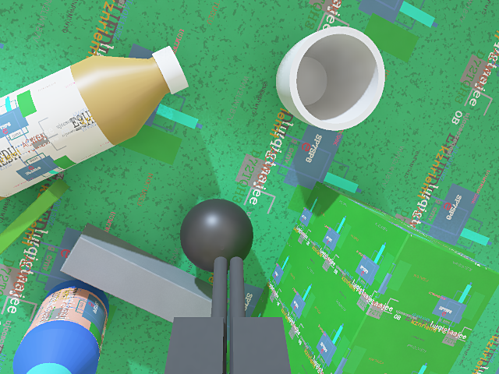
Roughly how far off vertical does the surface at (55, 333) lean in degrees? 31 degrees
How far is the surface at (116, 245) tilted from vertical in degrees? 0 degrees
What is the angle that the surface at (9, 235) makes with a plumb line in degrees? 90 degrees
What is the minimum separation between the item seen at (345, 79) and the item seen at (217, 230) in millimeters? 79 millimetres
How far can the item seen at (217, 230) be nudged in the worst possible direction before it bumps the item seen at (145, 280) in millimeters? 19 millimetres
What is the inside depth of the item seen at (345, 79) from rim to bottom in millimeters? 66 millimetres
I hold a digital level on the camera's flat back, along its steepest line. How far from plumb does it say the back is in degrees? 73 degrees
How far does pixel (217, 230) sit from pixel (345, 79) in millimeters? 150 millimetres
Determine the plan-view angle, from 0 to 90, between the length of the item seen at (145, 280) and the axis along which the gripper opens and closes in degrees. 32 degrees
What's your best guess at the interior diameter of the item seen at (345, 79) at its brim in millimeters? 57 millimetres
